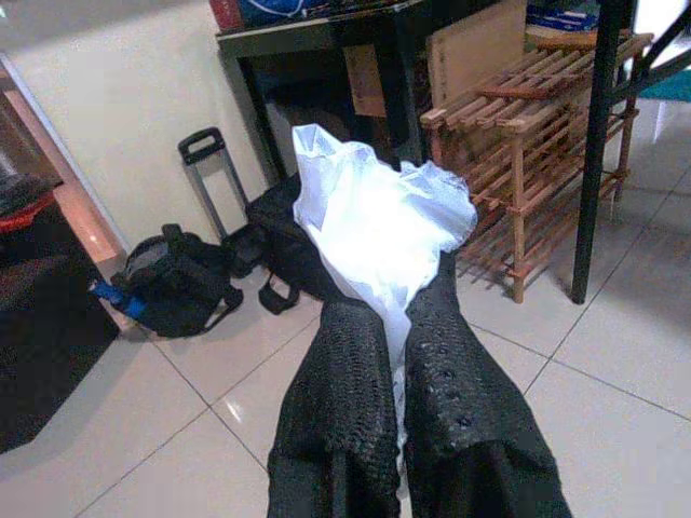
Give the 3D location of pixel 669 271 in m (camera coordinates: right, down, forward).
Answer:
(0.730, 0.030, 0.994)

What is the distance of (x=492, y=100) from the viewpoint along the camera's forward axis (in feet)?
3.117

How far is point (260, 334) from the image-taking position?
43.94 inches

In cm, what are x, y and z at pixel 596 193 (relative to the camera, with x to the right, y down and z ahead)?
(47.6, -12.5, 84.2)

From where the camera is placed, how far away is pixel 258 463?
0.843 meters

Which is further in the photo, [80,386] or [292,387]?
[80,386]

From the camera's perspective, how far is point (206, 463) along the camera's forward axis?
86.8 centimetres

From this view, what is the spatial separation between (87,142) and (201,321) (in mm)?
563

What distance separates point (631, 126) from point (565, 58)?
0.268 metres

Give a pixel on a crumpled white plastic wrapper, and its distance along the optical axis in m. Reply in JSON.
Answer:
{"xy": [374, 221], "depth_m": 0.093}

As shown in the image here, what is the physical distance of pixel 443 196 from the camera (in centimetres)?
10.3

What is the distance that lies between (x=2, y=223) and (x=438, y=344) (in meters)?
1.583

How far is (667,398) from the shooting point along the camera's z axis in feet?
2.570

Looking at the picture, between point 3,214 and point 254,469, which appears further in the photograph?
point 3,214

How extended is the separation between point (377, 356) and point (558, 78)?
107.3 centimetres

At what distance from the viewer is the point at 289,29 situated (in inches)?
40.98

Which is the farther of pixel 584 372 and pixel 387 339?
pixel 584 372

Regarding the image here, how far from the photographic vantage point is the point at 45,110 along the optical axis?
1.085m
